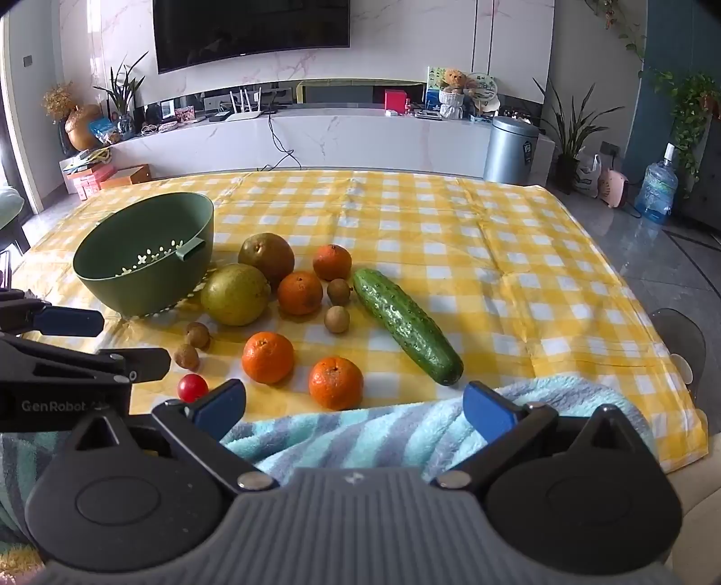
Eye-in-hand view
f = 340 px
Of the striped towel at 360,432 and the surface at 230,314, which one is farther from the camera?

the surface at 230,314

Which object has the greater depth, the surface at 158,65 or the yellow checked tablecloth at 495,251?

the surface at 158,65

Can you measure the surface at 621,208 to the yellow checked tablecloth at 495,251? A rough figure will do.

around 7 feet

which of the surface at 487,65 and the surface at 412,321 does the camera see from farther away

the surface at 487,65

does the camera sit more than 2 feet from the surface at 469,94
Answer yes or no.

yes

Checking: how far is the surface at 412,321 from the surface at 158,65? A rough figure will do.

around 7 feet

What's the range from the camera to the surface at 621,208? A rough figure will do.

around 5 feet

